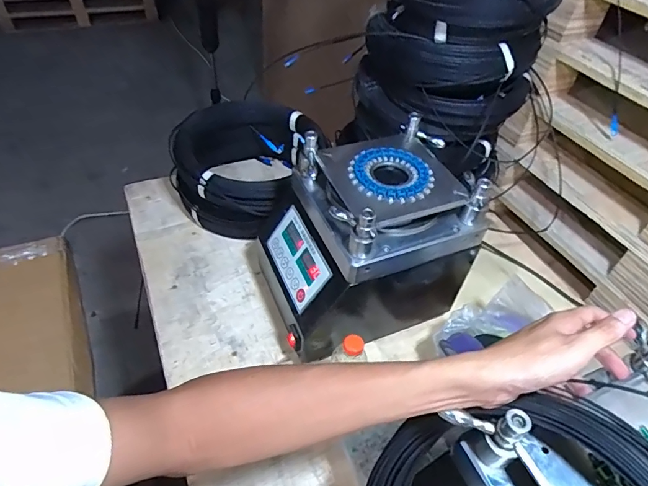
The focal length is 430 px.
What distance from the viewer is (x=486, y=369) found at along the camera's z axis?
0.347m

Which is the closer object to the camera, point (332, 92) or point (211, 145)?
point (211, 145)

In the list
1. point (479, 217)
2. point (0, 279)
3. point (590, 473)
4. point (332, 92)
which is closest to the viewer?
point (590, 473)

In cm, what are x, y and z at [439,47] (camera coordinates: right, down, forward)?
(20.6, -35.0, 76.9)

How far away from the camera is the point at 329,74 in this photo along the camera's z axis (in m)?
1.400

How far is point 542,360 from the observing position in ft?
1.136

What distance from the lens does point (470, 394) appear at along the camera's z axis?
355mm

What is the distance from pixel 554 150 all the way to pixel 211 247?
79.1cm

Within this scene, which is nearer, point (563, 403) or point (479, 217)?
point (563, 403)

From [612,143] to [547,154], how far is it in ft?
0.543

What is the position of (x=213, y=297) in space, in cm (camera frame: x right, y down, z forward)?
(-20.0, 9.7, 77.4)

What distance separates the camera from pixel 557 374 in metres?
0.342

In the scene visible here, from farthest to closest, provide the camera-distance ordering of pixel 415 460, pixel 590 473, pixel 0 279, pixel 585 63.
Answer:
pixel 0 279, pixel 585 63, pixel 415 460, pixel 590 473

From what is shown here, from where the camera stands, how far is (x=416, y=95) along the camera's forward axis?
0.859 meters

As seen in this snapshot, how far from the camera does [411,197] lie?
0.572m

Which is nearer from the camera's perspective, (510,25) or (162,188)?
(510,25)

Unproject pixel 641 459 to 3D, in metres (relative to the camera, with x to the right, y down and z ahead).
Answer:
(0.232, 0.158, 0.315)

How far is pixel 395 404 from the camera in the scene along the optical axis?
358 mm

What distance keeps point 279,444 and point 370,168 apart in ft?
1.275

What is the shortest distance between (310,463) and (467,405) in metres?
0.316

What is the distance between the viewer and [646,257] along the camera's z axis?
0.804 m

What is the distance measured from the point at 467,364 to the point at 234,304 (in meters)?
0.503

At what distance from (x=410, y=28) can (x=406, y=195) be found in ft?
1.262
